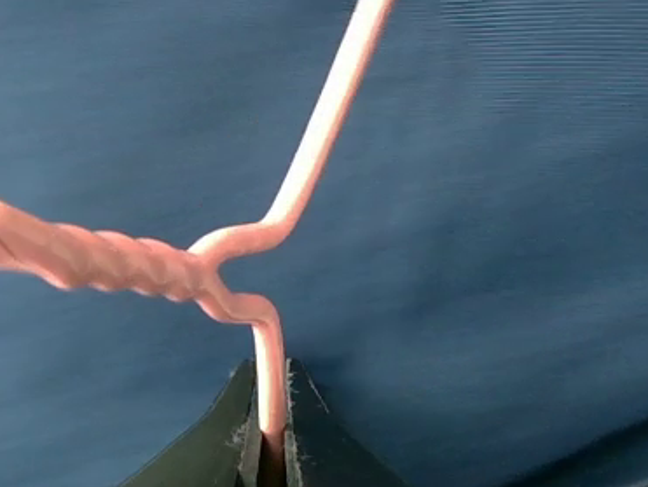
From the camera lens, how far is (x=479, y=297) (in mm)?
155

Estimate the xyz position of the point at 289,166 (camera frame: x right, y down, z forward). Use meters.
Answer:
(-0.008, -0.017, 0.153)

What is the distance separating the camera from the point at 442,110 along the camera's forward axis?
149 mm

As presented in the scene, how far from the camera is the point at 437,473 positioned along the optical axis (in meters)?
0.161

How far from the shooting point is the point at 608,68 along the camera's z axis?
0.485 feet

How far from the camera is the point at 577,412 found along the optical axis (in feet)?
0.532

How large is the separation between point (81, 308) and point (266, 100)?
65 mm

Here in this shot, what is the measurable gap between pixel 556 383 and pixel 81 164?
12.0 centimetres

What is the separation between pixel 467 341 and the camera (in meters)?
0.157

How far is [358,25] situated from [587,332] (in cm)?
8.5

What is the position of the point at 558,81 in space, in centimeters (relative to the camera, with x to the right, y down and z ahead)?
(4.8, -3.3, 14.8)

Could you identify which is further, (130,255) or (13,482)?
(13,482)

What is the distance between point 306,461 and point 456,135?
0.282 feet

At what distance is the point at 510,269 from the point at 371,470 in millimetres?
80

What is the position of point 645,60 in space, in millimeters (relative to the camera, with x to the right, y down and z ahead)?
(66, -37, 148)

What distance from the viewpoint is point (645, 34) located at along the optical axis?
147 mm

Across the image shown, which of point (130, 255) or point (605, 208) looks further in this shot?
point (605, 208)

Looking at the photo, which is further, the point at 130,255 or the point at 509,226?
the point at 509,226

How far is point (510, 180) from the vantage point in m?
0.151

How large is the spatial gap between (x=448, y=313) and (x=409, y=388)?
0.77 inches

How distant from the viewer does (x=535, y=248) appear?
154mm
